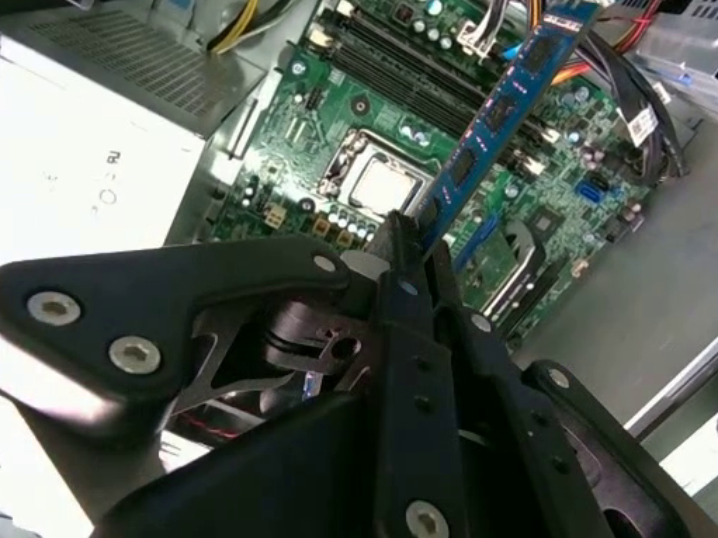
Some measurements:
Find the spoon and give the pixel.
can't see any spoon
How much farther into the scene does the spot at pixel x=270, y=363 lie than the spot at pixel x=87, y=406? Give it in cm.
4.3 centimeters
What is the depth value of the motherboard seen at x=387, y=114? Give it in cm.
34.6 centimeters
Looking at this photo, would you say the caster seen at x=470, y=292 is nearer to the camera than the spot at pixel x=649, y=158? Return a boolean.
no caster in view
